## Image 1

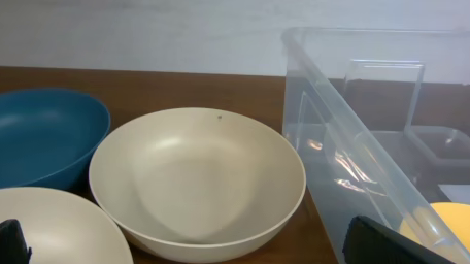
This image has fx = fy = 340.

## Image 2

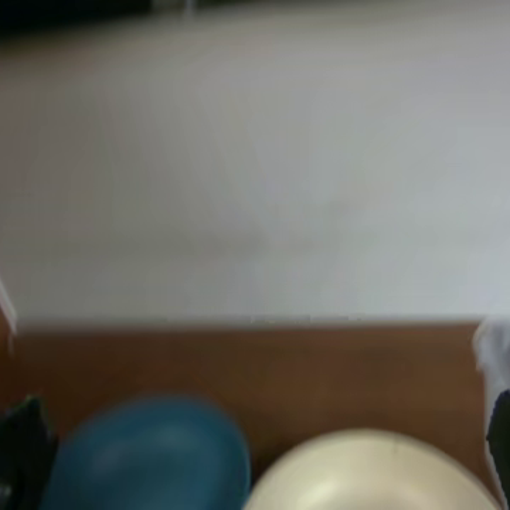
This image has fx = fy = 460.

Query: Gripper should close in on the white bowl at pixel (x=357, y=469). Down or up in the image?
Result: down
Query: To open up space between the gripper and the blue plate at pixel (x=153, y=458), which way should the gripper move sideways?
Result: right
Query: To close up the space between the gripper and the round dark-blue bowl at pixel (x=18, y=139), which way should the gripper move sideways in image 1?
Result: left
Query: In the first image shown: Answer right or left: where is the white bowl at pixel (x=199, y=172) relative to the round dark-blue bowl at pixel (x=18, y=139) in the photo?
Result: right
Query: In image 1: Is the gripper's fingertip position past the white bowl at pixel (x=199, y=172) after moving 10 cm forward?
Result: No
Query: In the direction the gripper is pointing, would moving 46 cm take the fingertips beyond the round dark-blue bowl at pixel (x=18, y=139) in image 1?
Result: Yes
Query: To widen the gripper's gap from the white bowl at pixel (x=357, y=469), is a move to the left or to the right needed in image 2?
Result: left
